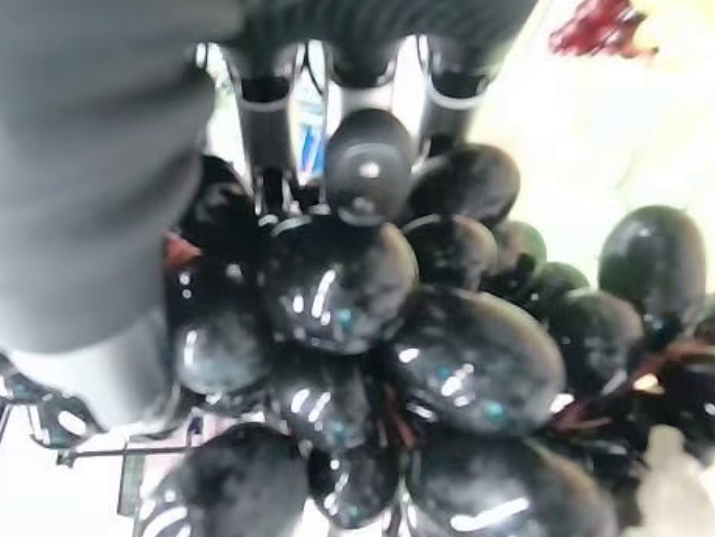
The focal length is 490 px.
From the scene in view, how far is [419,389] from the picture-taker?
0.259 ft

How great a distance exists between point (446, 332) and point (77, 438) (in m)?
0.07

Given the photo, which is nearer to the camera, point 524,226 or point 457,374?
point 457,374

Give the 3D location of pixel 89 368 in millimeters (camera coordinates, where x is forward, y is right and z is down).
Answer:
(62, -37, 14)

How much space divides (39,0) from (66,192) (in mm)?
16

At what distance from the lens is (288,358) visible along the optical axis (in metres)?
0.08

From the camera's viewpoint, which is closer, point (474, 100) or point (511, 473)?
point (511, 473)

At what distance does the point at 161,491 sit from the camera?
0.08m

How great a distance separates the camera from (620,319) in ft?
0.33

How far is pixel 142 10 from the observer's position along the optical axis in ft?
0.14

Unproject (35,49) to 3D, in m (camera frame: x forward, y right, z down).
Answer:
(0.037, -0.025, -0.017)

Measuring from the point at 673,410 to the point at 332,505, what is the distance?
6.9 centimetres

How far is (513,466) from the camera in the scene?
0.246 feet

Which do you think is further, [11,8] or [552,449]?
[552,449]

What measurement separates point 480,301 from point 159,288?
0.05 m

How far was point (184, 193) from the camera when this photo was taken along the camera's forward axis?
0.06 metres

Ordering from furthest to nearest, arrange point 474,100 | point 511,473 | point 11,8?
point 474,100 → point 511,473 → point 11,8

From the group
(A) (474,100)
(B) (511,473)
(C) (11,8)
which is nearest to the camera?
(C) (11,8)

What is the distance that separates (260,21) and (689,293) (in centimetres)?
9.5

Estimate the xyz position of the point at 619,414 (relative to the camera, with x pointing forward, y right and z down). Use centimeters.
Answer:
(10.7, 5.2, 3.0)

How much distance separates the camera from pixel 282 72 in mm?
97

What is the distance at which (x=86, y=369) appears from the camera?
62mm

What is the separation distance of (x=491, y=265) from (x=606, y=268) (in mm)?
29
